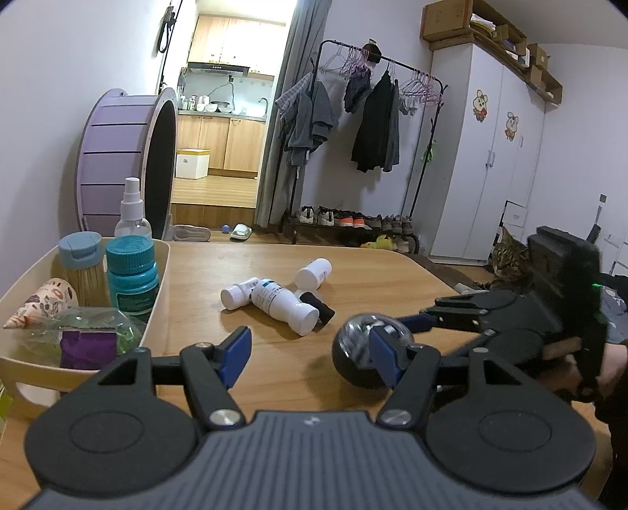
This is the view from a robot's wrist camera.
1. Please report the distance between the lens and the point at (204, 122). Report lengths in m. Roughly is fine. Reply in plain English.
From the lens, the point at (204, 122) is about 3.05 metres away.
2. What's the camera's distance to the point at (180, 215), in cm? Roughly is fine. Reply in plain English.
The point at (180, 215) is at a depth of 201 centimetres.
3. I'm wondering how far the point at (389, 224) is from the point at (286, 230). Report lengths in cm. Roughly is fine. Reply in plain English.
The straight-line distance between the point at (286, 230) and the point at (389, 224) is 79 centimetres.
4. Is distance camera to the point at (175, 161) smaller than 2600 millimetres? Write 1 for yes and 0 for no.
1
